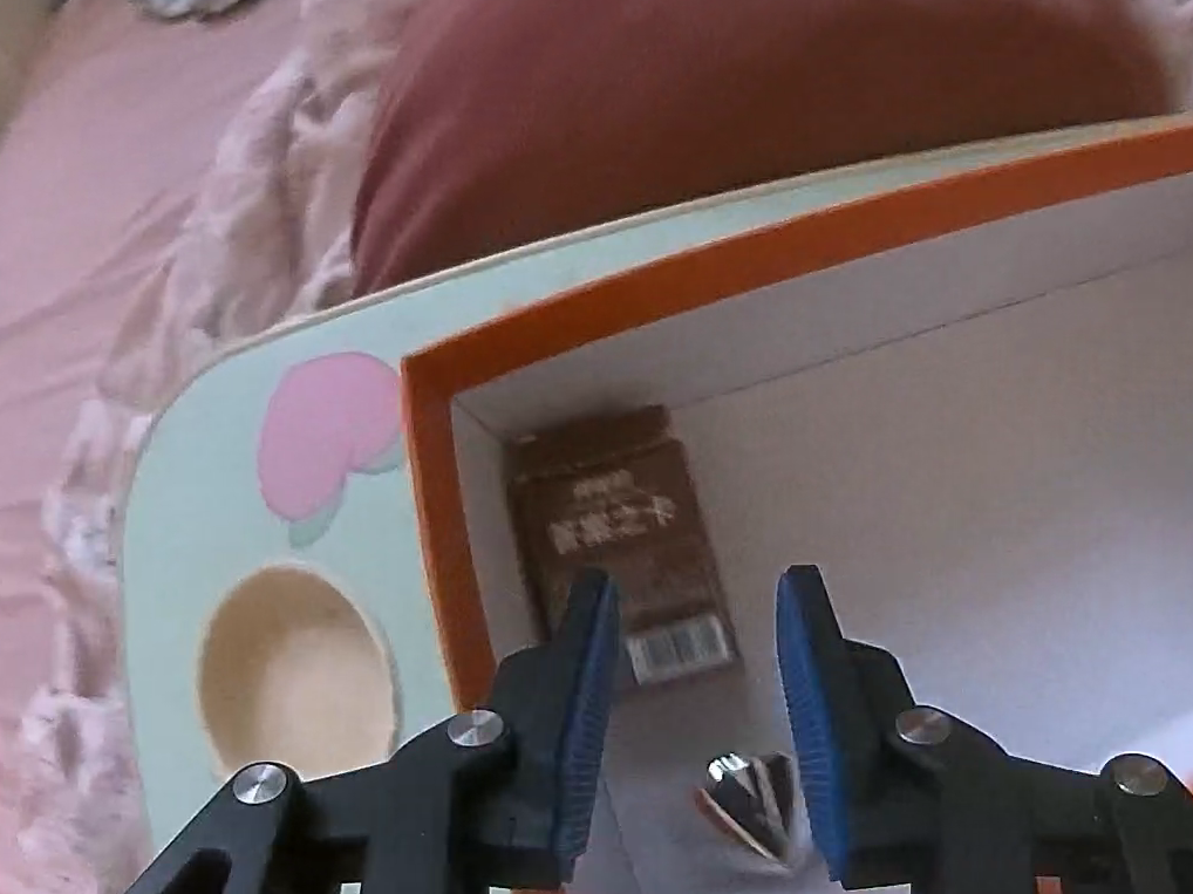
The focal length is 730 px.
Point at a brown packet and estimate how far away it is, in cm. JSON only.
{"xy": [628, 546], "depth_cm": 14.9}
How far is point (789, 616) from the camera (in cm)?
11.0
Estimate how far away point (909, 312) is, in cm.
15.8
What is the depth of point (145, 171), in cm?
50.5
